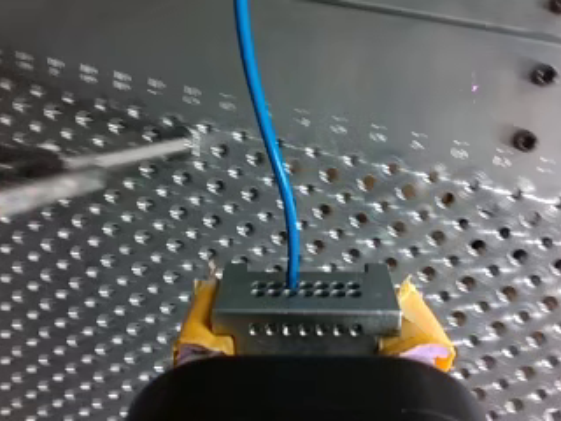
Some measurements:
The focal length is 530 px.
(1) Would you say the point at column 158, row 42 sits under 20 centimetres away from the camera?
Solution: nope
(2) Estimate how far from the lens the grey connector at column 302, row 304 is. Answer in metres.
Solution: 0.12 metres
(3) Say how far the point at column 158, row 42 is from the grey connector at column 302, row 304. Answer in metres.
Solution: 0.21 metres
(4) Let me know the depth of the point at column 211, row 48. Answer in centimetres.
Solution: 27 centimetres
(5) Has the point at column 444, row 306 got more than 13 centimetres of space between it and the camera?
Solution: yep
